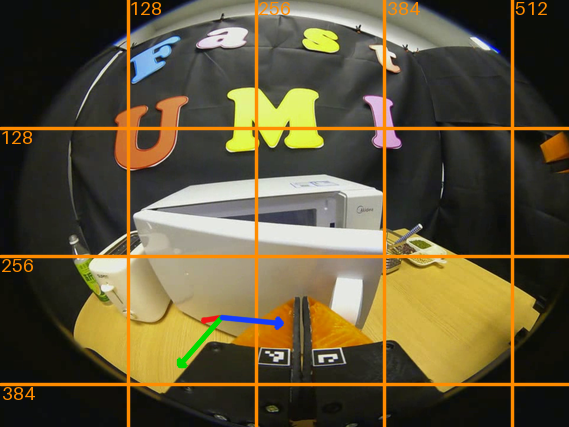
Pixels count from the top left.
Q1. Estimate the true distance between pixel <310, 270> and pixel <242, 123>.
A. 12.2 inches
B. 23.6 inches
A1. B

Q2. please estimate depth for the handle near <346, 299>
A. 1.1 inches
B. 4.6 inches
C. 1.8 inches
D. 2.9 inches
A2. B

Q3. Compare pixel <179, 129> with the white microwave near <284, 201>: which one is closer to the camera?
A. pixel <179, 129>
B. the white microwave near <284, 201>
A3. B

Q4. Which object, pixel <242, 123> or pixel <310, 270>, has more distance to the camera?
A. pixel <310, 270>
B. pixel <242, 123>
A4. B

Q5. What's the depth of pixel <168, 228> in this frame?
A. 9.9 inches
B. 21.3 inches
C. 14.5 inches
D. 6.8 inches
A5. D

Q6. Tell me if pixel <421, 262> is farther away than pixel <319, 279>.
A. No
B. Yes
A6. B

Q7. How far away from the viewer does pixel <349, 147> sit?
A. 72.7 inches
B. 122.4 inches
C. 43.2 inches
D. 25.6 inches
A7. D

